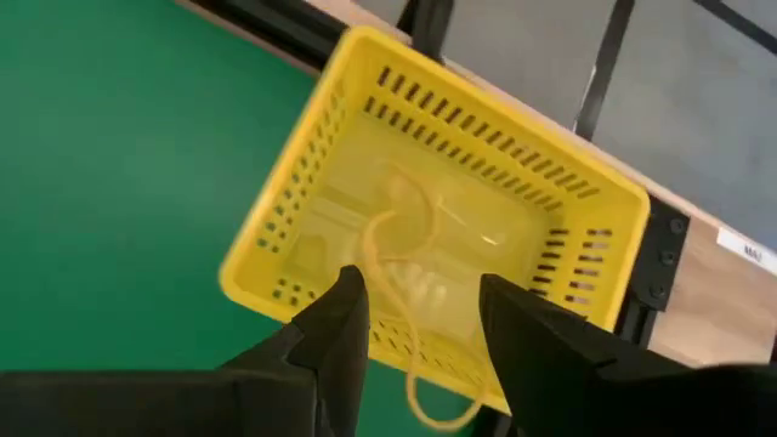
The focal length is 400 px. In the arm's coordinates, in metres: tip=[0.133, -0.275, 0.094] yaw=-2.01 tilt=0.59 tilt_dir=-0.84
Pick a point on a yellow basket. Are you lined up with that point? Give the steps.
Yellow basket: at (543, 213)
Going straight down, the gripper lands at: (369, 288)
Gap right in the picture ≈ 0.096 m
Gap up in the picture ≈ 0.042 m
Picture right, in the arm's axes = (cos(yaw), sin(yaw)) = (cos(-2.01), sin(-2.01)) = (-0.425, -0.905)
Picture up, in the arm's axes = (-sin(yaw), cos(yaw)) = (0.905, -0.425)
Move = gap right · picture right + gap up · picture up = 0.096 · (-0.425, -0.905) + 0.042 · (0.905, -0.425) = (-0.003, -0.105) m
Goal = tip + move = (0.133, -0.275) + (-0.003, -0.105) = (0.130, -0.380) m
Distance to move = √((-0.003)² + (-0.105)²) = 0.105 m
Lined up (within 0.02 m)? 0.105 ≥ 0.02, so no
